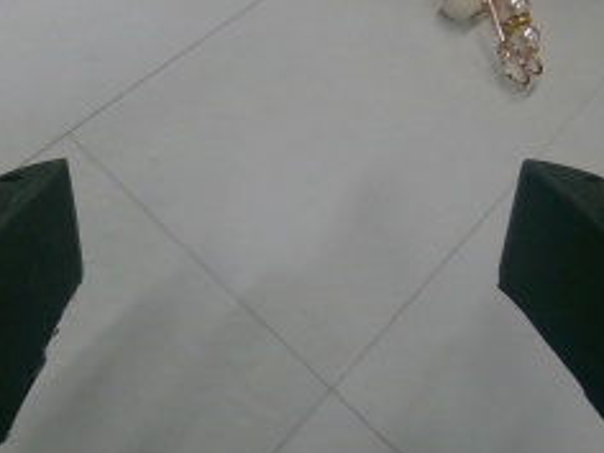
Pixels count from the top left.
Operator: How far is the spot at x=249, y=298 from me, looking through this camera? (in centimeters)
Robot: Roughly 12.9 centimeters.
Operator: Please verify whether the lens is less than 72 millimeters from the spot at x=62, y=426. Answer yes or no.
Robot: No.
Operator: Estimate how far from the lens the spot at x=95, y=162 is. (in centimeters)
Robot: Roughly 13.9 centimeters.
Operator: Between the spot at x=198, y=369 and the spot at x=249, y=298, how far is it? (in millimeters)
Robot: Roughly 20 millimeters.
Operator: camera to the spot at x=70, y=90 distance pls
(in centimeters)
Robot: Roughly 14.8 centimeters.
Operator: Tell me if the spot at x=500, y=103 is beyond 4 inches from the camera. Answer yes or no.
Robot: Yes.
